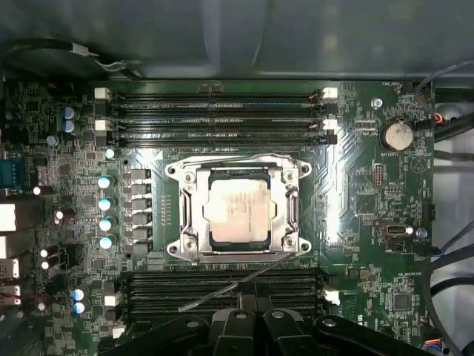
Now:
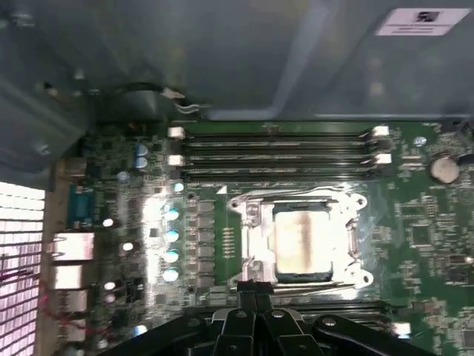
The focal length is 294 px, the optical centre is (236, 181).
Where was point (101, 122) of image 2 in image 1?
[22, 79]
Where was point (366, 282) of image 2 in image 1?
[304, 250]
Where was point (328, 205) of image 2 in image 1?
[270, 172]
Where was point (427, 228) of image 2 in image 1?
[373, 196]
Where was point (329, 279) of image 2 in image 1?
[267, 248]
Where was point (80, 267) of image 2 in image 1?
[5, 238]
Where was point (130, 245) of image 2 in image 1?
[61, 214]
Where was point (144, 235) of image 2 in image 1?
[79, 202]
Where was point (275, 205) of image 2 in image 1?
[212, 172]
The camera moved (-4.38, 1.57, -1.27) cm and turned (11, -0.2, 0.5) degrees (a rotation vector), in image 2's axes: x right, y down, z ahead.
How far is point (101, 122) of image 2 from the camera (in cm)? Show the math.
Match in image 1: (22, 79)
Lens distortion: small
Corrected for the turn = (22, 79) rotated by (-11, 0.2, -0.5) degrees = (33, 141)
Shift in x = 33 - 101 = -68 px
Pixels from centre = 33 - 236 = -203 px
Depth = (focal length * move right - pixels from centre * move ahead) / shift = (294 * (-4.38) - (-203) * (-1.27)) / (-68) = (-1287.72 - 257.81) / (-68) = -1545.53 / (-68) = 22.7 cm
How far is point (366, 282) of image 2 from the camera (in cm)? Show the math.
Match in image 1: (304, 250)
Lens distortion: small
Corrected for the turn = (304, 250) rotated by (-11, 0.2, -0.5) degrees = (311, 313)
Shift in x = 311 - 366 = -55 px
Pixels from centre = 311 - 236 = 75 px
Depth = (focal length * move right - pixels from centre * move ahead) / shift = (294 * (-4.38) - 75 * (-1.27)) / (-55) = (-1287.72 - (-95.25)) / (-55) = -1192.47 / (-55) = 21.7 cm
